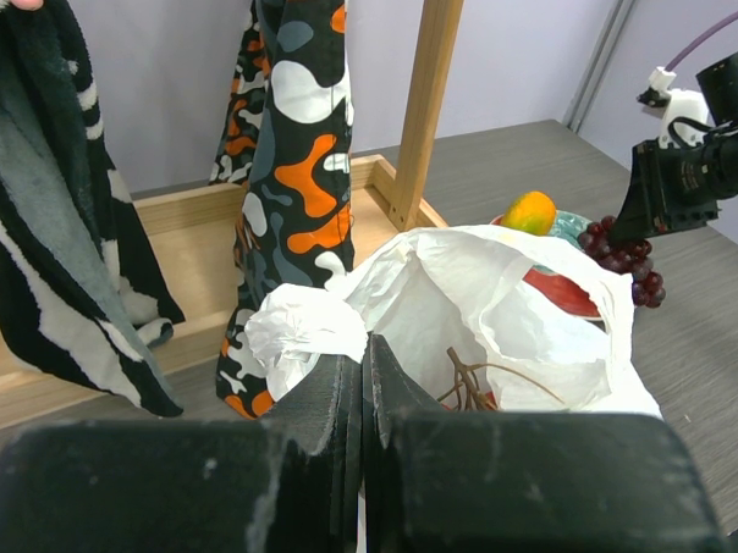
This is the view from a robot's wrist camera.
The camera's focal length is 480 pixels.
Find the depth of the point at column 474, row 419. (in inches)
About 1.4 inches

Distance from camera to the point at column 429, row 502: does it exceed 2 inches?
No

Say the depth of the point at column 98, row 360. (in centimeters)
About 37.1 centimeters

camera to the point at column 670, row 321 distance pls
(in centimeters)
About 60.7 centimeters

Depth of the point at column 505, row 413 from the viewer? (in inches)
About 1.4 inches

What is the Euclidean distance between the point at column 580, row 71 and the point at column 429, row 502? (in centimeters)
About 108.7 centimeters

